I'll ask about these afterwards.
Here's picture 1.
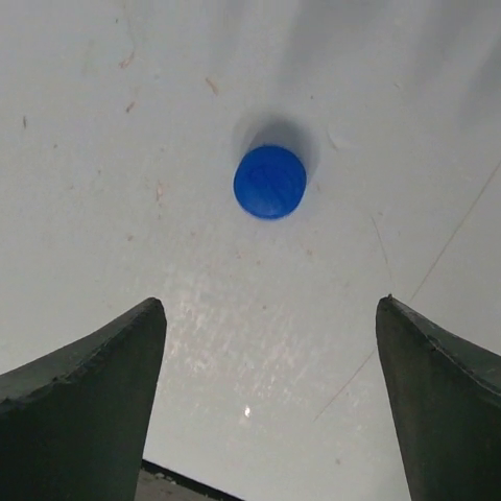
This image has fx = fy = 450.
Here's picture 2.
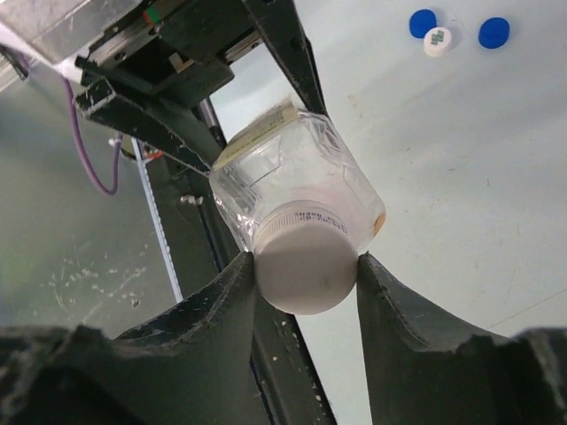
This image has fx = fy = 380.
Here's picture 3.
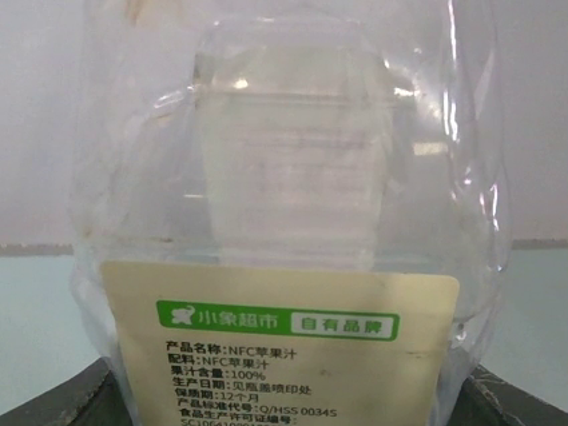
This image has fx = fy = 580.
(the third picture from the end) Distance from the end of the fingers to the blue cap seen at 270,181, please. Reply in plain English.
Distance is 0.061 m.
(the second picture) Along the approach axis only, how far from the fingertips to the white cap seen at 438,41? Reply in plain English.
The white cap seen at 438,41: 0.329 m.
